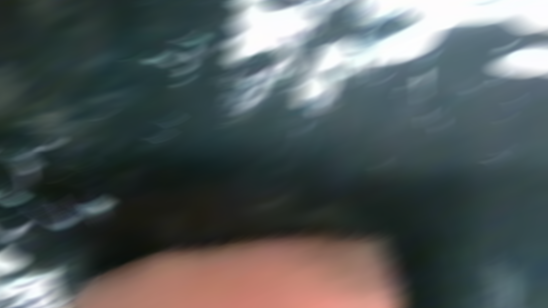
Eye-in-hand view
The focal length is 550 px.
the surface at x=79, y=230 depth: 78 millimeters
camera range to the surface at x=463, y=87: 79 millimeters
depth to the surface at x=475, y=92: 79 millimeters
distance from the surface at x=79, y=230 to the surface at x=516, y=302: 68 millimeters
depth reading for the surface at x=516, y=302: 91 millimeters
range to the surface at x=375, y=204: 82 millimeters
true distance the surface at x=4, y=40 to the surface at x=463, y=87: 61 millimeters
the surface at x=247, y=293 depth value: 76 millimeters
